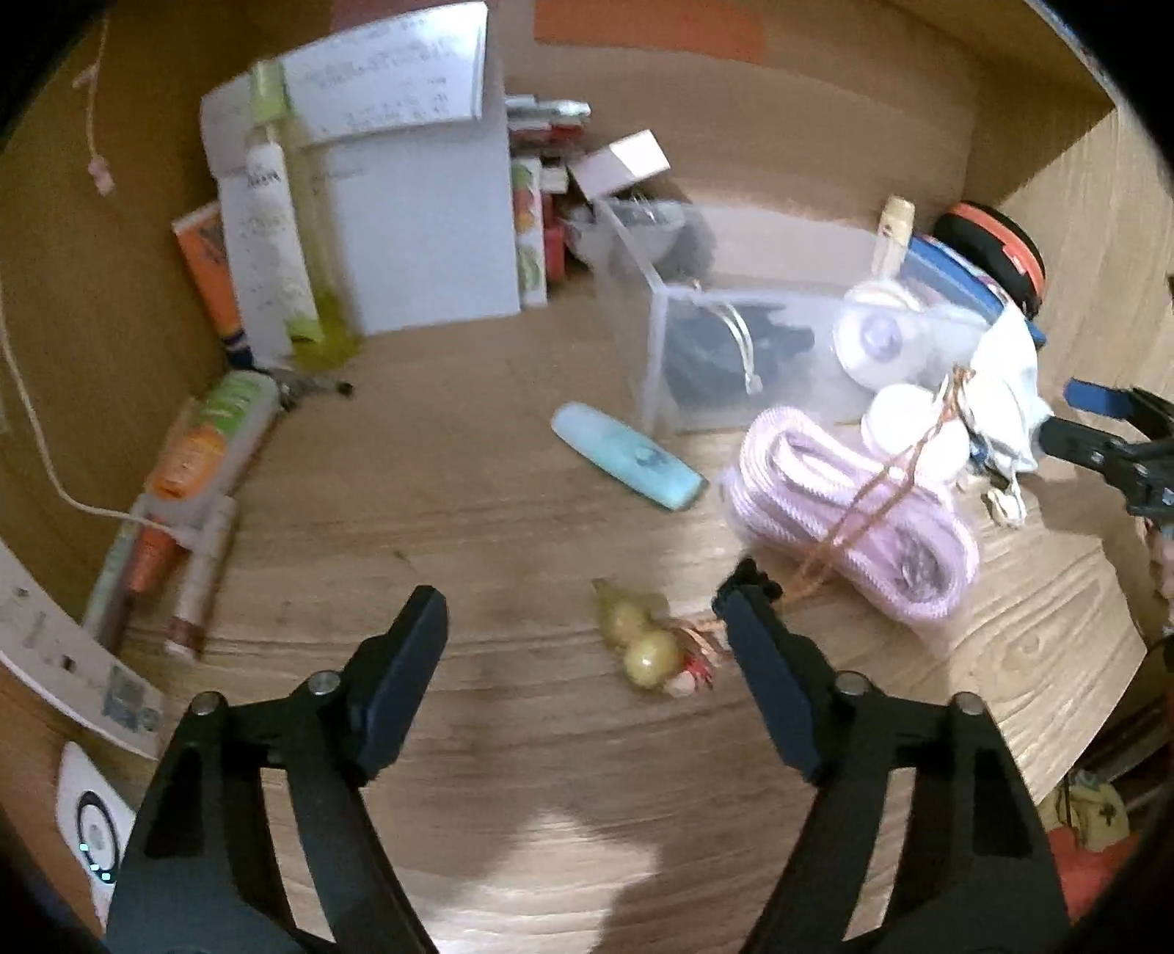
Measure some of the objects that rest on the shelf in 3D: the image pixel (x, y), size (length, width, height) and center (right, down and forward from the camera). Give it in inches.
pink rope bundle: [792, 486]; [4.4, 3.2, 1.0]; [4.1, 0.9, 6.1] in

